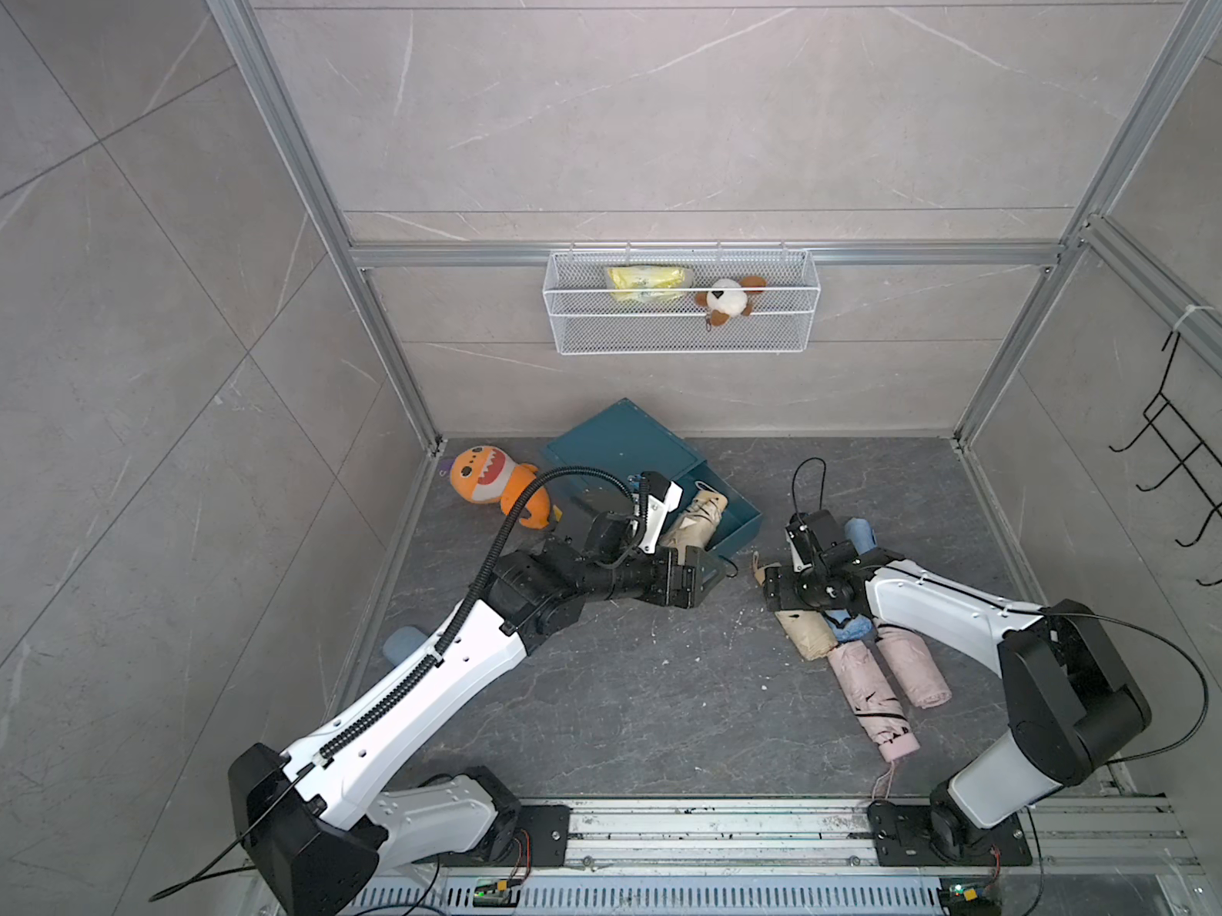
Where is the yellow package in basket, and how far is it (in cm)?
(627, 282), 85.4 cm
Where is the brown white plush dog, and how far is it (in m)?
(727, 298), 0.870 m
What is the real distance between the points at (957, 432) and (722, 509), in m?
0.697
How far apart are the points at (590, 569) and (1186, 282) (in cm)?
86.4
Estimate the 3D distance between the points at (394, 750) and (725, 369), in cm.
88.4
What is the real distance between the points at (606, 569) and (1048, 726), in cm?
40.2
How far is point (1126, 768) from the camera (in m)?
0.849
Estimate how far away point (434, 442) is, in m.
1.250
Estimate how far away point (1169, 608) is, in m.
0.778
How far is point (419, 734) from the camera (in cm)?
44.1
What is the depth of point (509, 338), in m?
1.076
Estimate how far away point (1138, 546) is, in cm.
83.7
